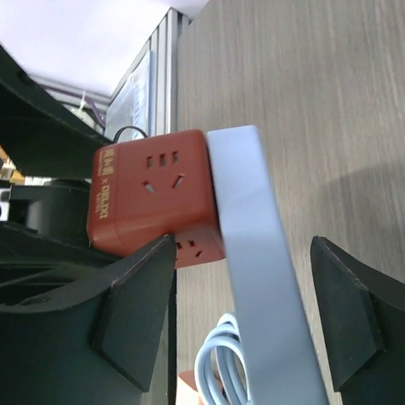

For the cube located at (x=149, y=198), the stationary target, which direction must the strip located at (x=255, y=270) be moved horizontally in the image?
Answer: Left.
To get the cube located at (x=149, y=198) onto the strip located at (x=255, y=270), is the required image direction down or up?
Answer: Down.
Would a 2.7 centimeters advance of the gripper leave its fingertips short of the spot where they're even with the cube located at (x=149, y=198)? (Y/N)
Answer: N.
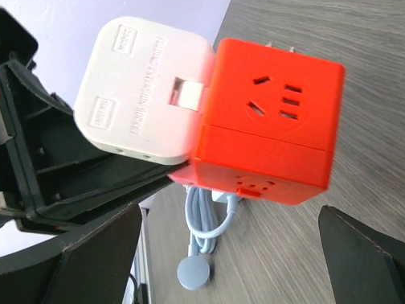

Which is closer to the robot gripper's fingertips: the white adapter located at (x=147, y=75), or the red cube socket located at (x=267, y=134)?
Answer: The red cube socket.
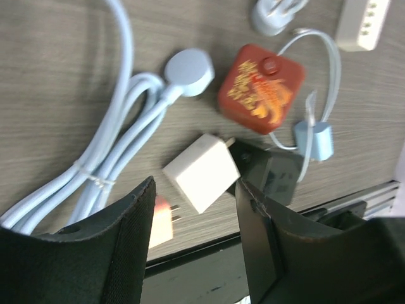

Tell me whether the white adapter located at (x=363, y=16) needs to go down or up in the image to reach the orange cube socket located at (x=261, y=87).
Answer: Down.
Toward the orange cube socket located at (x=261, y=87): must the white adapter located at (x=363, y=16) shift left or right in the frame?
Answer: Left.
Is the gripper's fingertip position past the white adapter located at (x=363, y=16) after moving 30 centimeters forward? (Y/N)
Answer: Y.
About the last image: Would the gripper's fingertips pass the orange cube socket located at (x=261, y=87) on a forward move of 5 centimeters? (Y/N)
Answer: N.
